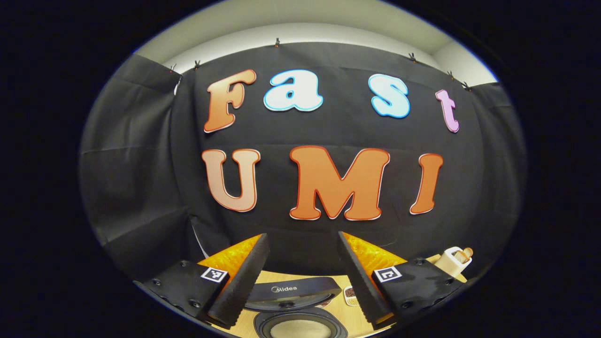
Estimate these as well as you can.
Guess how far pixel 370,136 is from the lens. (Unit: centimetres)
50.8 cm
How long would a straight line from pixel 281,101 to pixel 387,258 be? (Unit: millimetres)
616 mm
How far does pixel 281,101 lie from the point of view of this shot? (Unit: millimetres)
535 mm
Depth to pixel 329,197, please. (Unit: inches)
21.6 in
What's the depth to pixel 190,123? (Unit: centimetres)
63.9 cm
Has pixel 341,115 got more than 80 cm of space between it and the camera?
no
